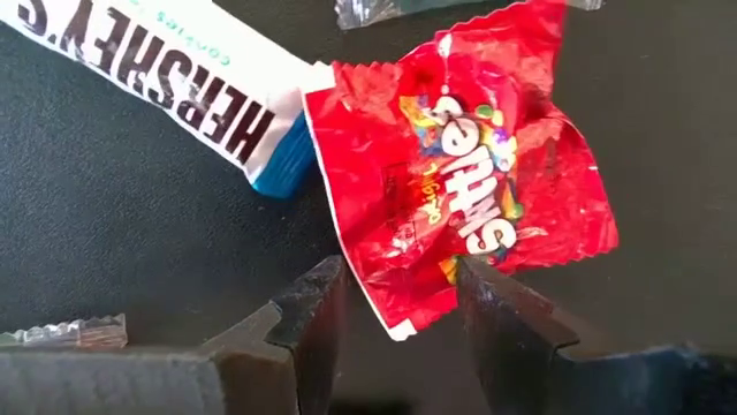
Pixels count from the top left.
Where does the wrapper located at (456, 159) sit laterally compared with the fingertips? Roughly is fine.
1 cm to the right

